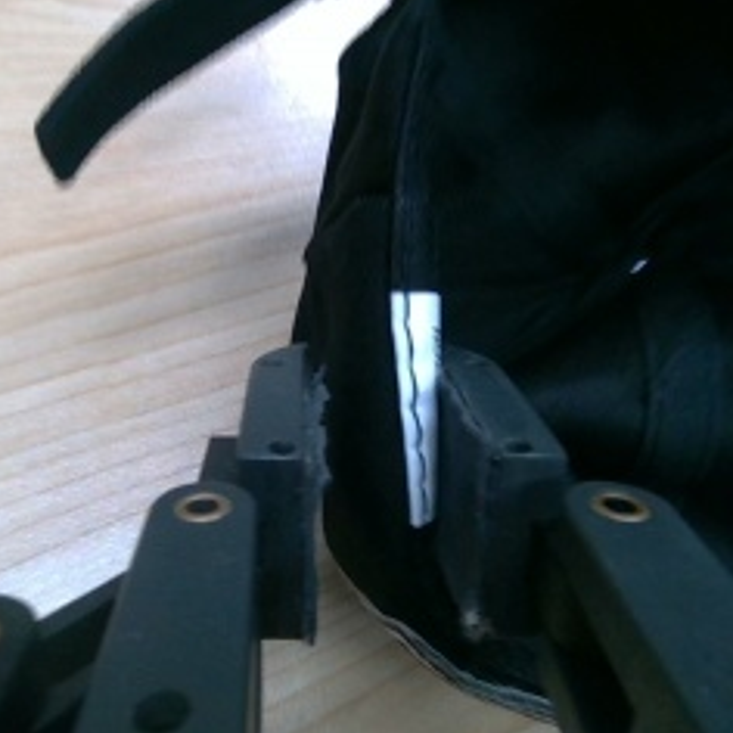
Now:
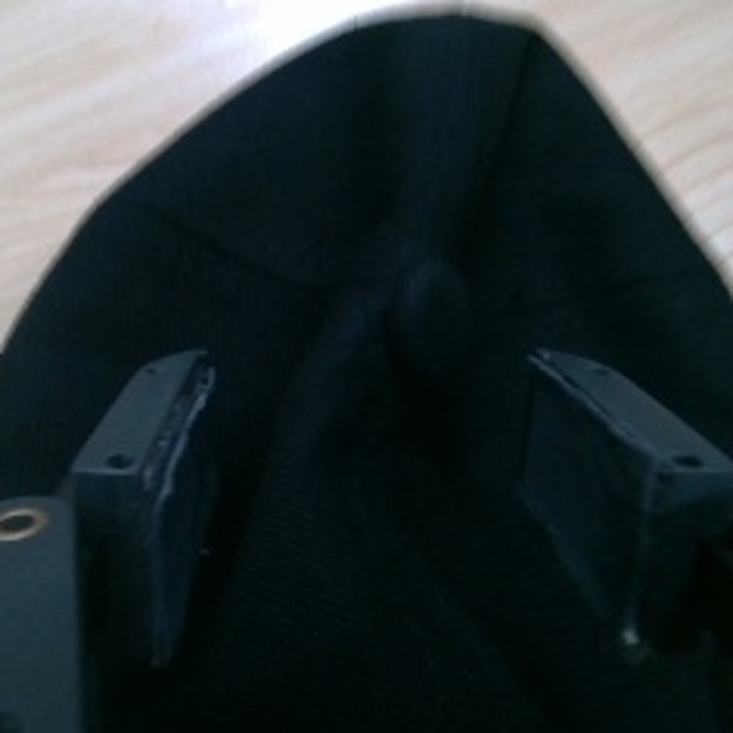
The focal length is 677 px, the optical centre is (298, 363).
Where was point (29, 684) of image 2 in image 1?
on the gripper
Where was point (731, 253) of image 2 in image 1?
hidden
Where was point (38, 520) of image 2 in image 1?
on the gripper
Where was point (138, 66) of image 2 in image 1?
out of view
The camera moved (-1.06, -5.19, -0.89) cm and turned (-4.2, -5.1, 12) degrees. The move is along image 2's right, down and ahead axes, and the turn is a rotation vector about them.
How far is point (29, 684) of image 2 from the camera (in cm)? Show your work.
Same point in image 1: it moves with the camera, so can't triangulate
Depth by eye: about 4.6 cm
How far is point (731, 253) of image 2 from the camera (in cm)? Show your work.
Same point in image 1: hidden, so can't triangulate
Depth by eye: about 20.5 cm
